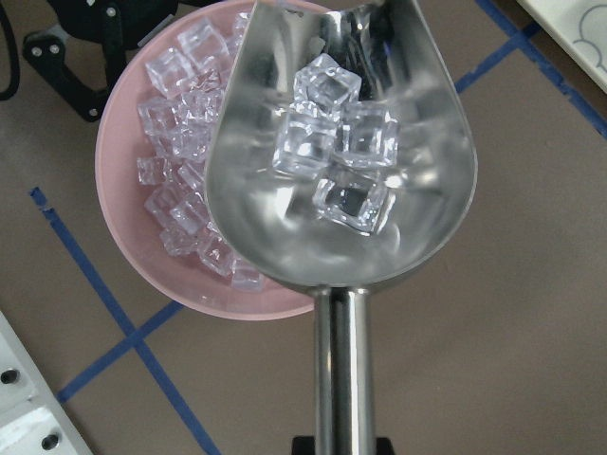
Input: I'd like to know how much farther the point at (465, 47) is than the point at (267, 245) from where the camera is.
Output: Roughly 21.9 centimetres
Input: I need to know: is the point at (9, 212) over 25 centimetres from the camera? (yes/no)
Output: Yes
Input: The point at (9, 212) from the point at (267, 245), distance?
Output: Roughly 33.8 centimetres
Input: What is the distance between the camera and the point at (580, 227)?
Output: Roughly 33.4 centimetres
